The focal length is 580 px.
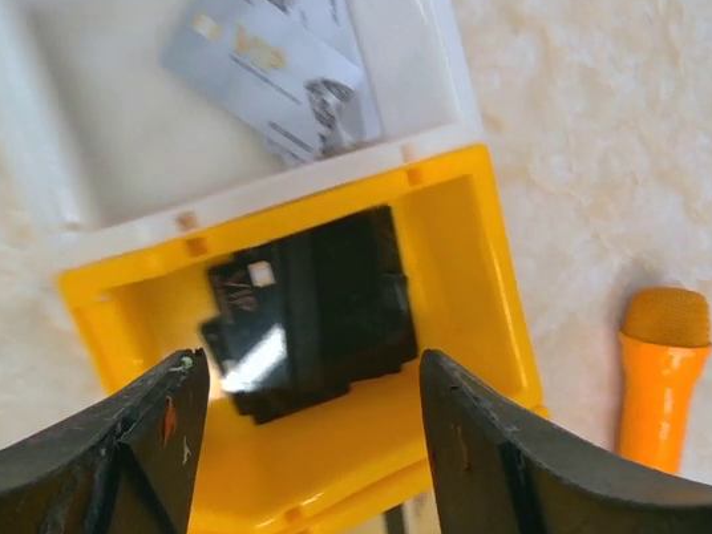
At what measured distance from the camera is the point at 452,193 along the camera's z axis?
0.255 metres

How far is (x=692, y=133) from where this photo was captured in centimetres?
38.2

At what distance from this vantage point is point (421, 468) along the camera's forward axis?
0.240 meters

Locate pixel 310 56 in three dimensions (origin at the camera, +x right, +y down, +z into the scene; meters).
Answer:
(-0.022, -0.101, 0.279)

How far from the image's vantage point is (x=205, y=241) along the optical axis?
0.202 metres

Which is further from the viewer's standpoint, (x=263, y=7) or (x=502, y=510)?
(x=263, y=7)

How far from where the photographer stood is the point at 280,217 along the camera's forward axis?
21.0cm

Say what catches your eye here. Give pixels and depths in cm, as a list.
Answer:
- orange bin (452, 227): 26.5 cm
- orange handle (664, 360): 33.6 cm
- white tray (94, 136): 25.5 cm
- black card (314, 314): 29.0 cm

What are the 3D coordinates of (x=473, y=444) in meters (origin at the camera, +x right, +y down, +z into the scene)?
(0.020, 0.030, 0.097)

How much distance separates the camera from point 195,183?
0.272m

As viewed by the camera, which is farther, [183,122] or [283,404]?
[283,404]

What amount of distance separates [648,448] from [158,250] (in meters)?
0.316

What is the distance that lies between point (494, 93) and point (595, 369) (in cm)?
18.4

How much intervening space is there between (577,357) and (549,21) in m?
0.201

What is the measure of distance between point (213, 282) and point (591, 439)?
266 millimetres

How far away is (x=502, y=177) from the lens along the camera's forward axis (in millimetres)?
335

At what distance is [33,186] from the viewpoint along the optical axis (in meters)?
0.219
